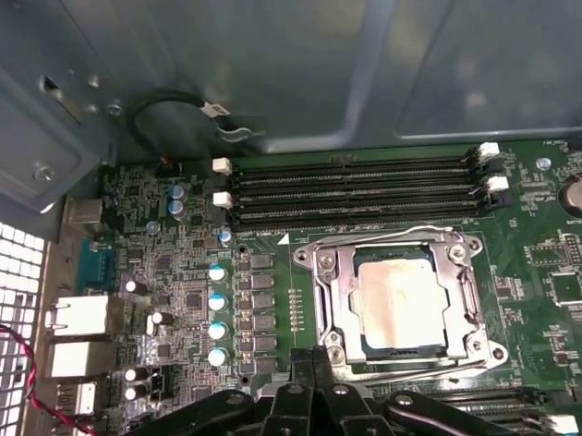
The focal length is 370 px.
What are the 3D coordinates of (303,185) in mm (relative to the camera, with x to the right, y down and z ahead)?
(7, -19, 209)

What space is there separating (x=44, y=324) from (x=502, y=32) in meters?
0.224

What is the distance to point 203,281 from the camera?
19.4cm

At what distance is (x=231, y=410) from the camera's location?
10.3 cm

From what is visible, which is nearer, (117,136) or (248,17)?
(248,17)

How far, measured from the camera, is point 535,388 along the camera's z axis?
0.175m

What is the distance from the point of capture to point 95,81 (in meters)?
0.150

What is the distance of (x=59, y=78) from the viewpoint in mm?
134

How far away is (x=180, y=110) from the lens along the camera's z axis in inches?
6.85

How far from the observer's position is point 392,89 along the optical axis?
171 millimetres

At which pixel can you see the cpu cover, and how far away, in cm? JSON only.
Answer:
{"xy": [466, 291], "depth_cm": 18.6}

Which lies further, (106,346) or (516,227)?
(516,227)

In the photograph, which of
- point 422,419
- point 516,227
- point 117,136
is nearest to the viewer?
point 422,419

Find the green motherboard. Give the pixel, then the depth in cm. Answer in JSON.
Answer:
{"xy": [181, 273], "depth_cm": 19.5}

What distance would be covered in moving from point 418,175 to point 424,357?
9.8 centimetres

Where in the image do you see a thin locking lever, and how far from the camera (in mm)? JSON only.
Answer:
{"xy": [439, 372], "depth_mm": 177}

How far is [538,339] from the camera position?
0.184 metres

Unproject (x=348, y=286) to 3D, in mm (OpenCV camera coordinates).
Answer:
(29, 35, 186)

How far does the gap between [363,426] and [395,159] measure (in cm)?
15.8

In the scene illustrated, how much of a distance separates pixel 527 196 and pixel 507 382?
4.05 inches
